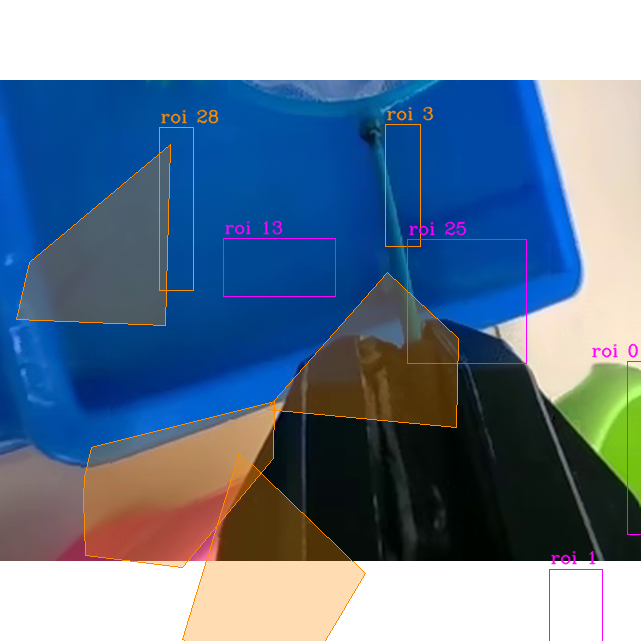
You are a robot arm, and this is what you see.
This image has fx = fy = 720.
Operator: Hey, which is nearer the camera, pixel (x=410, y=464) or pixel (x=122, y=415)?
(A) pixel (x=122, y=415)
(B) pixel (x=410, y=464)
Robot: B
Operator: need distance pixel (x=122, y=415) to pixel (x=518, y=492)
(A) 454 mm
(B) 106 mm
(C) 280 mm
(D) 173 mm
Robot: B
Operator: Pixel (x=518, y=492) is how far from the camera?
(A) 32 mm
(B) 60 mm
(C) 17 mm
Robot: B
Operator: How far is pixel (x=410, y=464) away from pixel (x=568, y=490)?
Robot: 14 mm
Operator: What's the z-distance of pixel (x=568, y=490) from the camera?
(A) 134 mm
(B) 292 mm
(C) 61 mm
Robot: C
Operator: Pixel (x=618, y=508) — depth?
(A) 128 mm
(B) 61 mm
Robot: B
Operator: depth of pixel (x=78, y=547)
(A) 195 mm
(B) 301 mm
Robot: A
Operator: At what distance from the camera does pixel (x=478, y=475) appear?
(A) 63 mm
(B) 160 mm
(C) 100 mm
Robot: A
